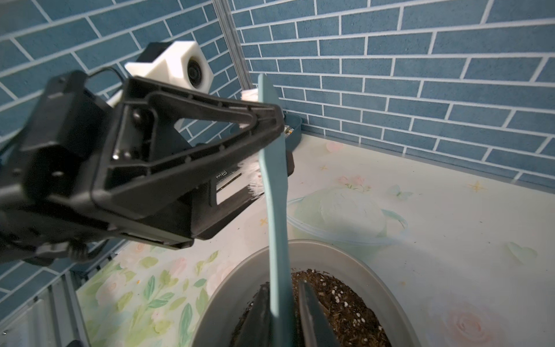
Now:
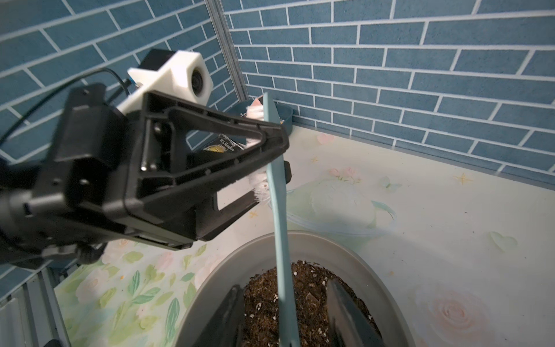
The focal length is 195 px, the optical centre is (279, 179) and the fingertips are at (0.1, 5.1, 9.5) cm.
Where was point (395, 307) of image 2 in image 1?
[404, 318]
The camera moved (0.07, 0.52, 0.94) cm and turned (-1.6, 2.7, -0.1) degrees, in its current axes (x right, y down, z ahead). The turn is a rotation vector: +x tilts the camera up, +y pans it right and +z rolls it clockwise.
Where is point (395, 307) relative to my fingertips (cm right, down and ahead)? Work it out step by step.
Match in image 1: (404, 318)
Lens distortion: small
Corrected for the turn = (404, 318) rotated by (1.6, -2.7, 0.1) degrees = (389, 306)
Parallax in x = 389 - 395 = -6 px, too small to triangulate
Depth ≈ 17.5 cm
Right of the camera ≈ 10.4 cm
Down from the camera ≈ 10.8 cm
From the fingertips = (right, down, depth) - fingertips = (10.4, 10.8, 17.5) - (0.1, 5.1, 9.5) = (10.3, 5.7, 8.0) cm
Is that point where the fingertips would close? no
